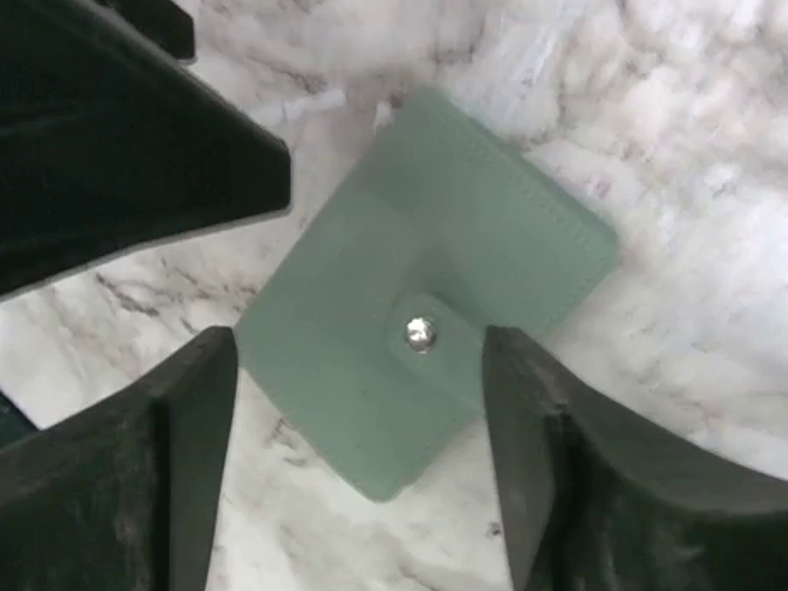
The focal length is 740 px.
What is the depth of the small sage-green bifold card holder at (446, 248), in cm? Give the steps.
Actual size ≈ 11.1 cm
Opposite edges: (299, 431), (529, 163)
Apparent size = √((529 − 299)² + (431 − 163)²) = 353 px
Distance from the camera = focal length × actual size ÷ apparent size = 740 × 11.1 ÷ 353 = 23.3 cm
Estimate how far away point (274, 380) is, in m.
0.240
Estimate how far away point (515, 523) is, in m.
0.120
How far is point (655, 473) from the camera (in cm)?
7.5
